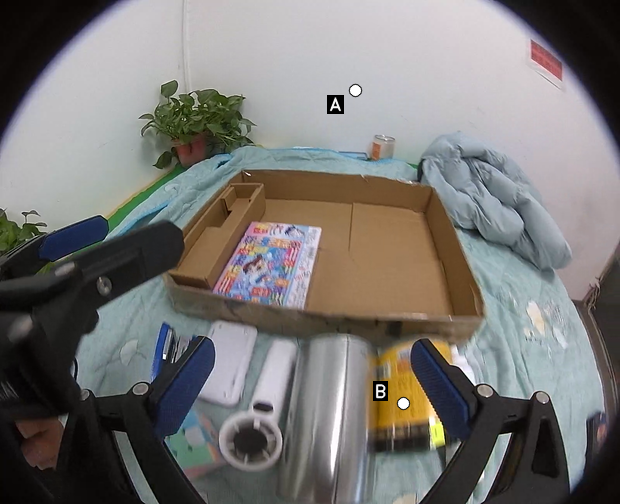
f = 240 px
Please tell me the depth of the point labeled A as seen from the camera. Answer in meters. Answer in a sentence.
The distance between the lens and the point labeled A is 0.750 m.

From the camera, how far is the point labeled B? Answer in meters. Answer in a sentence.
From where the picture was taken, the point labeled B is about 0.176 m away.

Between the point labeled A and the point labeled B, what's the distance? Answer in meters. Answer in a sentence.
Taking depth into account, the point labeled A and the point labeled B are 1.016 m apart.

